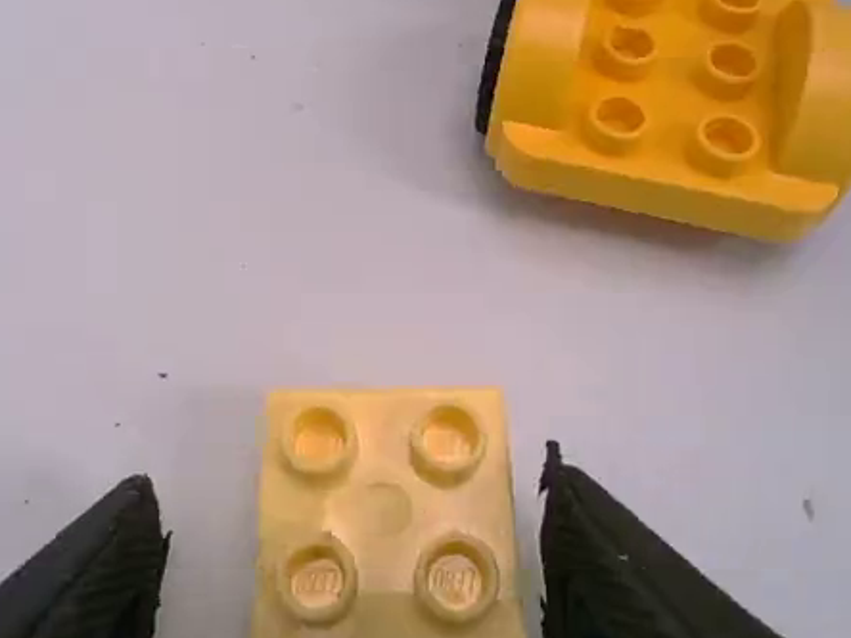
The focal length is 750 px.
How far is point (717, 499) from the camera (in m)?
0.109
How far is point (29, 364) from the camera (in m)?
0.127
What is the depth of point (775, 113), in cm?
11.7
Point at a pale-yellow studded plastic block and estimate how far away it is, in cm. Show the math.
Location: (384, 575)
Edges: (259, 541), (514, 541)
Span in the image = 514 - 259 = 255 px
True span ~ 3.0 cm
Depth = focal length * true span / span in the image = 750 * 3.0 / 255 = 8.8 cm
